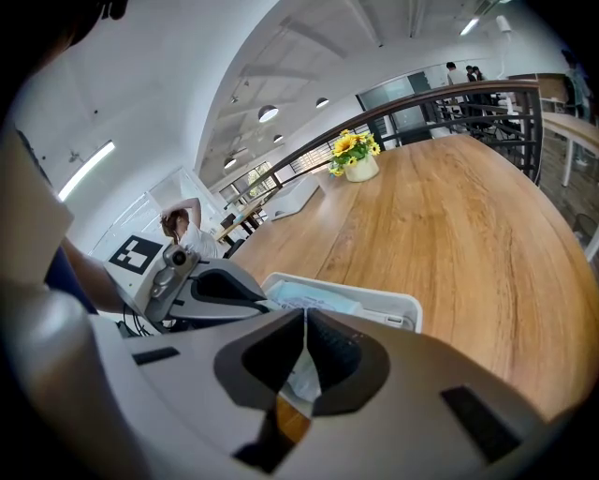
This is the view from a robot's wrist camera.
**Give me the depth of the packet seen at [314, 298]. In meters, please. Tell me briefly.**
Depth: 0.15 m.

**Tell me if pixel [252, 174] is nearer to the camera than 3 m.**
No

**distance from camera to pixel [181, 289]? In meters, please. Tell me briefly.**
0.12 m.

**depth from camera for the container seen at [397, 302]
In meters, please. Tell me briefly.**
About 0.11 m from the camera.

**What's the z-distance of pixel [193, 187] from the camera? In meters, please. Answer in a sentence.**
The depth is 2.59 m.

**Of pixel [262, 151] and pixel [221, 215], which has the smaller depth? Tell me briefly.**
Pixel [221, 215], it seems.

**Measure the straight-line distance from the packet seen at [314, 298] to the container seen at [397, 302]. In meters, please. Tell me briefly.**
0.08 m

